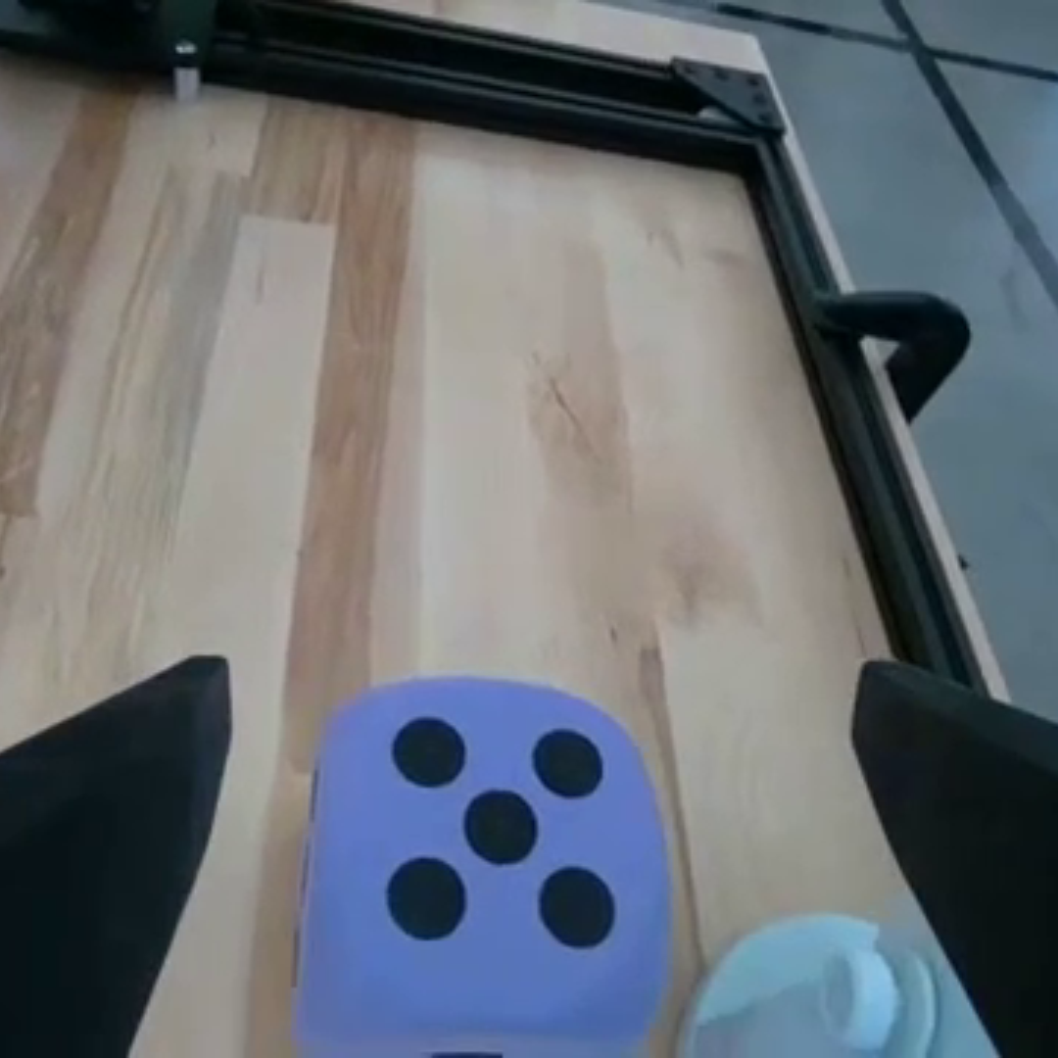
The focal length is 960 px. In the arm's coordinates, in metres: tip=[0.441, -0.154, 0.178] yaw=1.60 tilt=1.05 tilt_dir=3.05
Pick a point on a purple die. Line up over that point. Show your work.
Purple die: at (501, 865)
Going straight down, the gripper lands at: (400, 955)
Error right in the picture ≈ 0.021 m
Error up in the picture ≈ 0.019 m
Picture right, in the arm's axes = (cos(yaw), sin(yaw)) = (cos(1.60), sin(1.60)) = (-0.029, 1.000)
Picture up, in the arm's axes = (-sin(yaw), cos(yaw)) = (-1.000, -0.029)
Move = error right · picture right + error up · picture up = 0.021 · (-0.029, 1.000) + 0.019 · (-1.000, -0.029) = (-0.020, 0.020) m
Goal = tip + move = (0.441, -0.154) + (-0.020, 0.020) = (0.421, -0.134) m
Distance to move = √((-0.020)² + 0.020²) = 0.028 m
Lined up to begin with (within 0.02 m)? 0.028 ≥ 0.02, so no
